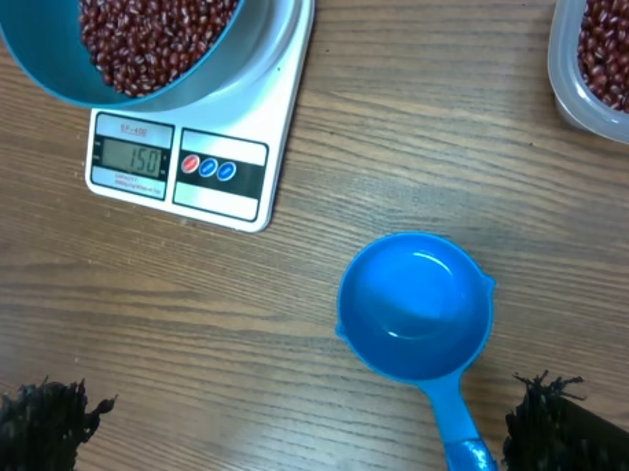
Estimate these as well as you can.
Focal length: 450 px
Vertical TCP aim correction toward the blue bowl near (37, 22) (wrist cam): Up.
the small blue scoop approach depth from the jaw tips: 17.3 centimeters.
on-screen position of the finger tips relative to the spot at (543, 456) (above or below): Above.
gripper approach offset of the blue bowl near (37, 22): 24.0 centimeters.
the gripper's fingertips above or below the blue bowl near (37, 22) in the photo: Below.
